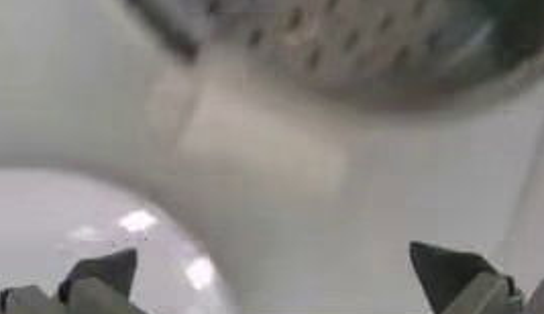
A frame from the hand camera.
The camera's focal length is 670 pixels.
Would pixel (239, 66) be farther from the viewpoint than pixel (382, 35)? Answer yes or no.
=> no
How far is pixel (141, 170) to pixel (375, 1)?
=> That's roughly 20.5 centimeters.
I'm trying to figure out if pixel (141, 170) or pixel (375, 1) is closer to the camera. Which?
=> pixel (375, 1)
